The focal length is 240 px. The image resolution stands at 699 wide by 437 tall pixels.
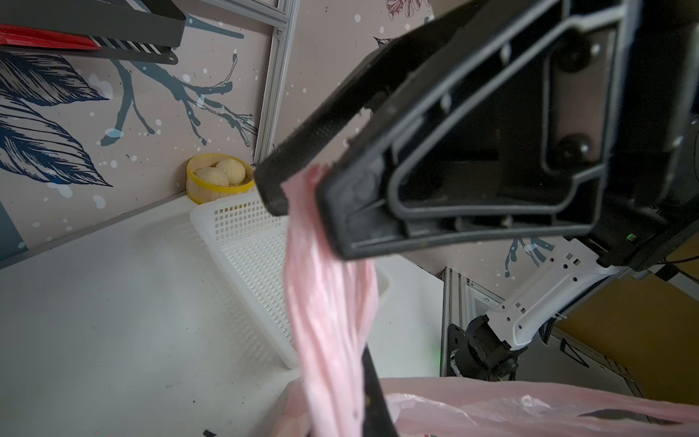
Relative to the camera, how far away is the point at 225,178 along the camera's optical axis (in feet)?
2.052

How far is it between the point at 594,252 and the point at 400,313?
0.367 meters

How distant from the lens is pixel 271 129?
0.836m

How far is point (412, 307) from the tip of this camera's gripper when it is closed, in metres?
0.567

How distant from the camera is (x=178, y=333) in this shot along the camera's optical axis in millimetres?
388

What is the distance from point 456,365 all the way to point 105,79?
2.742 ft

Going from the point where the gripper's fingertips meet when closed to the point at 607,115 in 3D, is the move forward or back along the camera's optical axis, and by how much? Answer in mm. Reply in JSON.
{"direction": "back", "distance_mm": 40}

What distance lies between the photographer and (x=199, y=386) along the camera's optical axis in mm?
347

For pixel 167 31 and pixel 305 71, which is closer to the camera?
pixel 167 31

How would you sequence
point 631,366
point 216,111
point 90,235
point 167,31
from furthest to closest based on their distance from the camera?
point 631,366 → point 216,111 → point 90,235 → point 167,31

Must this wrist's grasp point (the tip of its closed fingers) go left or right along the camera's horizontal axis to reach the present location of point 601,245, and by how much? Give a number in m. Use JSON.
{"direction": "right", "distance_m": 0.344}

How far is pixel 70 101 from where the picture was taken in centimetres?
40.3

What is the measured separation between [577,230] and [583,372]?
2.917ft

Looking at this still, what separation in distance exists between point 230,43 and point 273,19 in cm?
12.2

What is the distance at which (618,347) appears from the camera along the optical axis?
712 millimetres

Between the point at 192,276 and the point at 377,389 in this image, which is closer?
the point at 377,389

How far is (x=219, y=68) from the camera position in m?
0.623

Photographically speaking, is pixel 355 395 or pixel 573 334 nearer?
pixel 355 395

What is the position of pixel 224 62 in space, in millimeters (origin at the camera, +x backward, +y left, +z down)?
(-626, 315, -360)

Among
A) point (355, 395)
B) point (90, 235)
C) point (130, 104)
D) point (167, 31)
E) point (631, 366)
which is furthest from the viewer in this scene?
point (631, 366)

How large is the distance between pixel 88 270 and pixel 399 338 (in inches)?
22.87

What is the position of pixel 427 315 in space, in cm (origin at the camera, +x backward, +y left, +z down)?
(-60.7, -19.6, 23.6)

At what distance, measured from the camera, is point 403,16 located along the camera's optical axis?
1.928ft

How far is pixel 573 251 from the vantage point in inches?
14.40

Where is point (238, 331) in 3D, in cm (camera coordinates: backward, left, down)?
(-42.1, 18.8, 18.9)

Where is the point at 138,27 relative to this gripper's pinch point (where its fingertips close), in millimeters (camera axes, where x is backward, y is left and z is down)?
(-195, 248, -257)

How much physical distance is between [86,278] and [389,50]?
55.9cm
